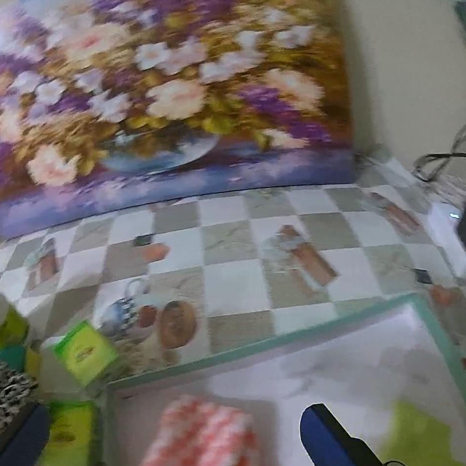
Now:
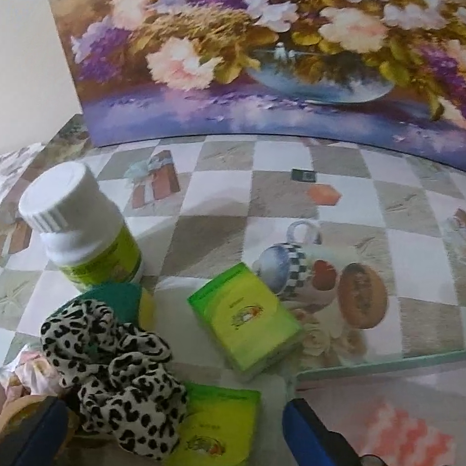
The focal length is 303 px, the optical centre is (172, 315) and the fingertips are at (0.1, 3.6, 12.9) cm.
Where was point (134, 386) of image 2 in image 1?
[11, 401]
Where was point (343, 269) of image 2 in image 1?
[164, 307]
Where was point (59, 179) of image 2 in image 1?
out of view
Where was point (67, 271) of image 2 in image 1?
out of view
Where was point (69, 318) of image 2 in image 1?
out of view
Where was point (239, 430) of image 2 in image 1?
[82, 426]
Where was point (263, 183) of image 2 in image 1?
[113, 255]
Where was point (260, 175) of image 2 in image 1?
[112, 247]
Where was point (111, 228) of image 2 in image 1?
[1, 312]
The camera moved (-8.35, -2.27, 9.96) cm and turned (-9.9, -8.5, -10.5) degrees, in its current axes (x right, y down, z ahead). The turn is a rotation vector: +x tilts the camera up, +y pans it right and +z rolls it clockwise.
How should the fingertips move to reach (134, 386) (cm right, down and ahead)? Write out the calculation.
Same point in image 1: (11, 401)
Lens distortion: too large to triangulate
Estimated depth ≈ 12.9 cm
Right of the camera = (x - centre x) * depth / focal length = (134 - 172) * 12.9 / 303 = -1.6 cm
Down from the camera = (y - centre y) * depth / focal length = (386 - 315) * 12.9 / 303 = 3.0 cm
Offset = (right, down, depth) - fingertips = (-1.6, 3.0, 12.9) - (0.1, 3.6, 12.9) = (-1.7, -0.6, 0.0) cm
Between the fingers? yes
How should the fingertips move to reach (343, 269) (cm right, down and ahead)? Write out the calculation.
Same point in image 1: (164, 307)
Lens distortion: too large to triangulate
Estimated depth ≈ 19.4 cm
Right of the camera ≈ 12.6 cm
Down from the camera ≈ -3.4 cm
Offset = (right, down, depth) - fingertips = (12.6, -3.4, 19.4) - (0.1, 3.6, 12.9) = (12.5, -7.0, 6.5) cm
Between the fingers? no
